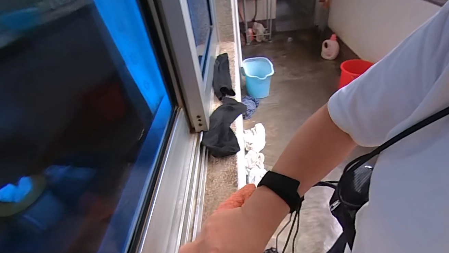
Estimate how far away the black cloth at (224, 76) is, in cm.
77.3
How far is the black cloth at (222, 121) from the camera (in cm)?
56.8
